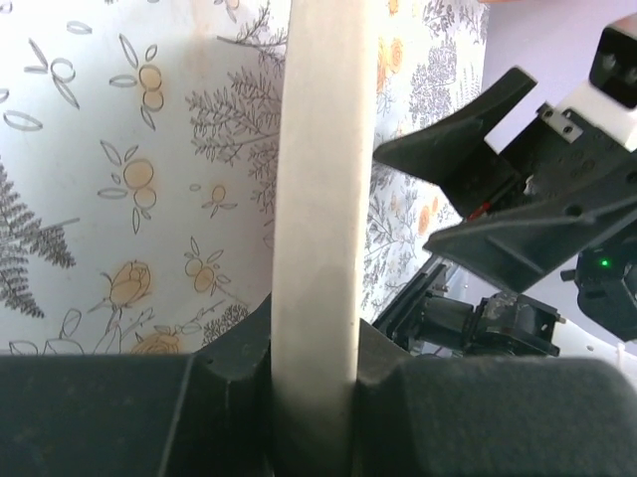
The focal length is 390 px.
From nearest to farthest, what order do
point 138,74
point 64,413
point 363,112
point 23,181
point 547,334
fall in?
point 64,413 < point 363,112 < point 23,181 < point 138,74 < point 547,334

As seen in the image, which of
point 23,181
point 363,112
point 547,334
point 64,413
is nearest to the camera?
point 64,413

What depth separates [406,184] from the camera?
39.6 centimetres

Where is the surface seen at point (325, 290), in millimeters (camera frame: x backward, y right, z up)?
(-62, 2, -8)

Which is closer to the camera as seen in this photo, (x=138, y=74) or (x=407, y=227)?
(x=138, y=74)

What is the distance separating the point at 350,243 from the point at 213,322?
0.16 meters

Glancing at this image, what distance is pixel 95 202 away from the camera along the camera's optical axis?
0.14m

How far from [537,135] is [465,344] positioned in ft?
0.88

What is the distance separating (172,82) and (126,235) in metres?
0.06

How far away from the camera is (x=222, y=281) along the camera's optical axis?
20.1cm

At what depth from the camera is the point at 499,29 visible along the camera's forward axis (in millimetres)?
579

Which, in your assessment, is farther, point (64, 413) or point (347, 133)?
point (347, 133)

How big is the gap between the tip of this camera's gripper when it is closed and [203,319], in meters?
0.07

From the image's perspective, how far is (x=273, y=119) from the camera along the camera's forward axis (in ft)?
0.69

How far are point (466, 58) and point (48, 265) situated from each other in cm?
52.5

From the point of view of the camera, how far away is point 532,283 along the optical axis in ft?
0.80

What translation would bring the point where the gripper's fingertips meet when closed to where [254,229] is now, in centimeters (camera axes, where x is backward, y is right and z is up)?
(-6.4, -2.9, 2.5)

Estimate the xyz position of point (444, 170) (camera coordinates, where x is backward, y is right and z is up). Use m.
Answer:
(-0.305, 0.105, 0.056)

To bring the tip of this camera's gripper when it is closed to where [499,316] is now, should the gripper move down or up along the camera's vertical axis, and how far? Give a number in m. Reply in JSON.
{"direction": "down", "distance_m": 0.066}

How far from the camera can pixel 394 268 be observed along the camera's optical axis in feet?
1.36

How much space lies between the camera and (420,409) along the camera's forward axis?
32 mm

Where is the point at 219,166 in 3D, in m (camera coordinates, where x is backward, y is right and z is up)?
(-0.185, -0.043, 0.036)

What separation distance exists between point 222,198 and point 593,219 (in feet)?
0.66

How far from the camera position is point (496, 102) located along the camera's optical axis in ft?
0.89

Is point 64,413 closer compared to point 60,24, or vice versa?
point 64,413

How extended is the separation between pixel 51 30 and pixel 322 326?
0.13 metres

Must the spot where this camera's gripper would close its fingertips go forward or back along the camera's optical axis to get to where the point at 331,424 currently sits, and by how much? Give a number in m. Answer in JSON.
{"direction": "back", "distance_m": 0.086}
